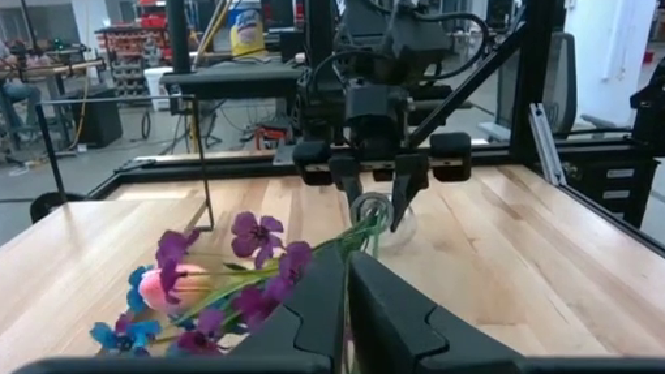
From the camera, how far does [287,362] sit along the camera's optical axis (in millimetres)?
35

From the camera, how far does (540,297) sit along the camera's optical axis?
1.487 ft

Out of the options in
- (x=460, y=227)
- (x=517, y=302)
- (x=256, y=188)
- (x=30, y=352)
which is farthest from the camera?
(x=256, y=188)

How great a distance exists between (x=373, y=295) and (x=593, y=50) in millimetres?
4400

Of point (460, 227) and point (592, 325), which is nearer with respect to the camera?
point (592, 325)

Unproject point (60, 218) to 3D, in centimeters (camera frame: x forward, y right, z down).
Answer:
(56.9, -38.4, 4.4)

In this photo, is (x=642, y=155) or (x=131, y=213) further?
(x=642, y=155)

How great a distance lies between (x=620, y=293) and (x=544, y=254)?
0.094 meters

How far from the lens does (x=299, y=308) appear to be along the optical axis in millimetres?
72

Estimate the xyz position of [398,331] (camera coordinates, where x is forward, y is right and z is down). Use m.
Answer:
(0.066, 0.010, 0.022)

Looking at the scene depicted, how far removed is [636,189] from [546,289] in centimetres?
56.8

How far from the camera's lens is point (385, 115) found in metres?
0.422

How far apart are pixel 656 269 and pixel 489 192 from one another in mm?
260

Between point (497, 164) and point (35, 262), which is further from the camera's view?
point (497, 164)

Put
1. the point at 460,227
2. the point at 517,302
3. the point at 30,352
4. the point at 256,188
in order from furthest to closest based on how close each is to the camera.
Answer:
the point at 256,188
the point at 460,227
the point at 517,302
the point at 30,352

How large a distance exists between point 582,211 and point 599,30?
376.8cm

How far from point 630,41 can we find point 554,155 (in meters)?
3.648

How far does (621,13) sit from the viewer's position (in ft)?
11.488

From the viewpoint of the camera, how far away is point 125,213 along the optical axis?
575 millimetres

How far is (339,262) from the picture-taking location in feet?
0.316

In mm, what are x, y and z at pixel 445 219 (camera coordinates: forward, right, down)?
(632, 165, 48)

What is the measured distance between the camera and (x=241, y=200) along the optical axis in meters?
0.753

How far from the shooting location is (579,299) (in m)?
0.448
